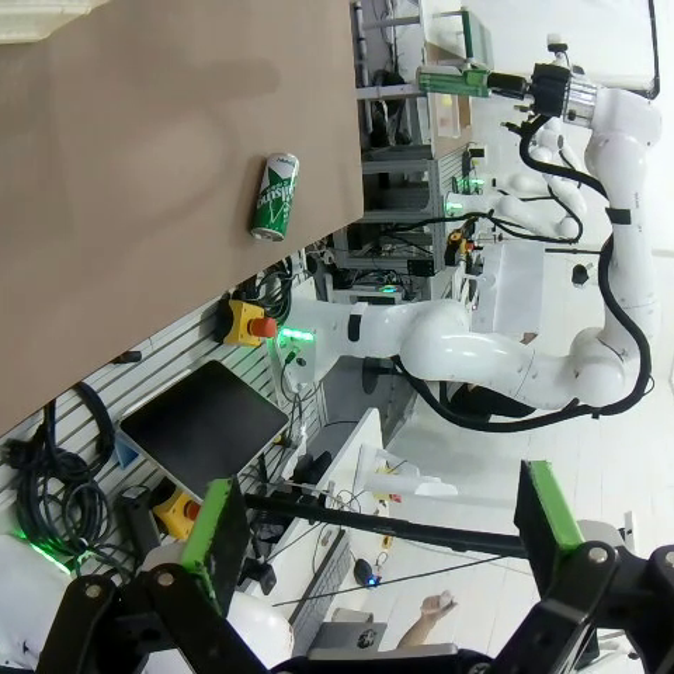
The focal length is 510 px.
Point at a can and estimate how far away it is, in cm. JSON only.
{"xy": [277, 197], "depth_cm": 73.1}
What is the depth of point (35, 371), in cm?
42.2
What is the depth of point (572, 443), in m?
3.86
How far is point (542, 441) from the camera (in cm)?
396.6
